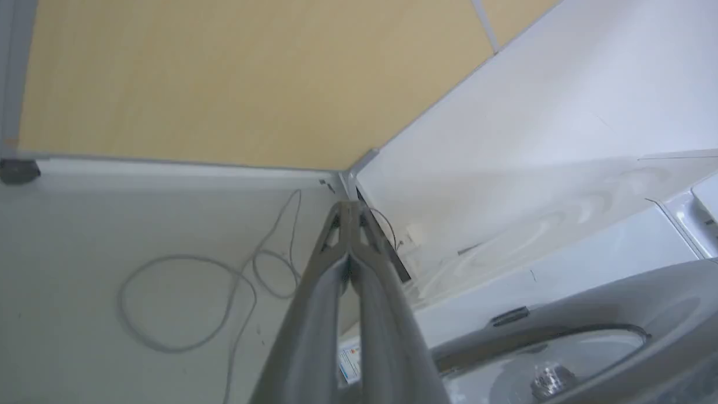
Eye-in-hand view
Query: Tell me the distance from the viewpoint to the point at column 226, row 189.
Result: 0.827 m.
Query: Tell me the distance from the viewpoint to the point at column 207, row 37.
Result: 0.411 m.
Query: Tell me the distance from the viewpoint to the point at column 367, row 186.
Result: 1.234 m.
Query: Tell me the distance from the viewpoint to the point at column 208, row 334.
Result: 0.592 m.
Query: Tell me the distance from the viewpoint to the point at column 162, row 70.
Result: 0.422 m.
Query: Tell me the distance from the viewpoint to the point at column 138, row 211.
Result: 0.625 m.
